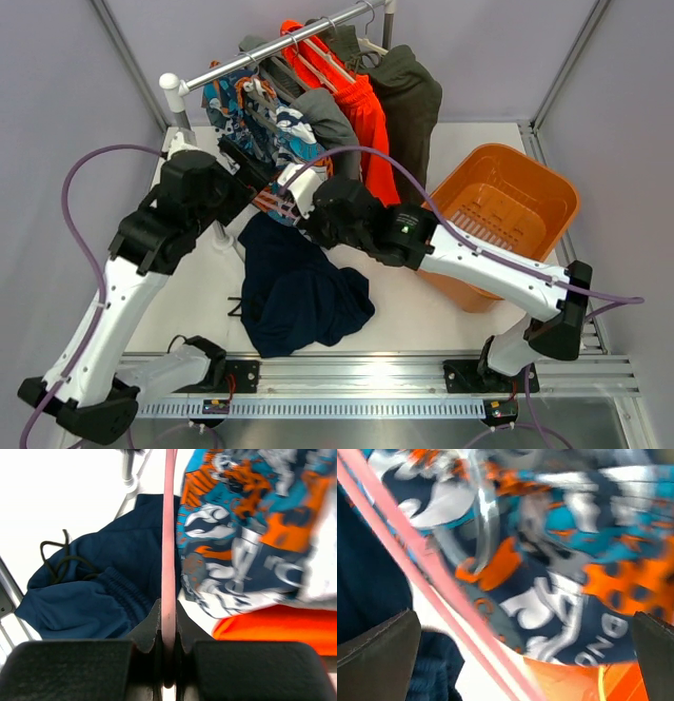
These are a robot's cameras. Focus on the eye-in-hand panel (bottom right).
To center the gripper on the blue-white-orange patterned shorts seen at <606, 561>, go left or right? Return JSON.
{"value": "right"}

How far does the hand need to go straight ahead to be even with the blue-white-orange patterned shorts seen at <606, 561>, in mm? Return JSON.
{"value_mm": 65}

